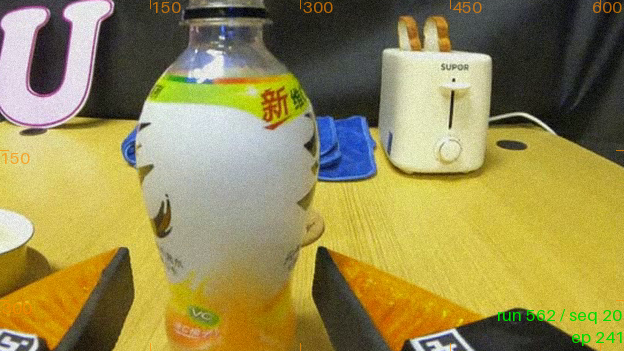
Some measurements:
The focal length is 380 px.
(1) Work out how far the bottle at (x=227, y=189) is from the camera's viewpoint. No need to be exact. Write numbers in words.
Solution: four inches
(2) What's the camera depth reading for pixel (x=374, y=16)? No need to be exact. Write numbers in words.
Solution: twenty-two inches
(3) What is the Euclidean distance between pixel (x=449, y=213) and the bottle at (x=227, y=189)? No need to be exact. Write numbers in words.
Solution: twelve inches
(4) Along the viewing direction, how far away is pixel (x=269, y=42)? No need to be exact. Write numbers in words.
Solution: twenty-three inches
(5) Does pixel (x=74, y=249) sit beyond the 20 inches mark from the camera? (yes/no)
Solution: no
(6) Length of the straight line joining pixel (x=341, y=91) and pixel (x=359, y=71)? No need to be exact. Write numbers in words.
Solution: two inches
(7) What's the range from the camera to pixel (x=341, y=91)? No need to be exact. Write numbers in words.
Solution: twenty-five inches
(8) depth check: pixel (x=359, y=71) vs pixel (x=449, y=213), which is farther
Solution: pixel (x=359, y=71)
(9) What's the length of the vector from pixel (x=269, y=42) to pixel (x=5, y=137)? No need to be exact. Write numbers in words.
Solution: twenty-one inches
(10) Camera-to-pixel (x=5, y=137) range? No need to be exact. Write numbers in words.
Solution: twenty inches
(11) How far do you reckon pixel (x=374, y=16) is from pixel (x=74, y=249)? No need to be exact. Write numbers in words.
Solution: twenty-two inches
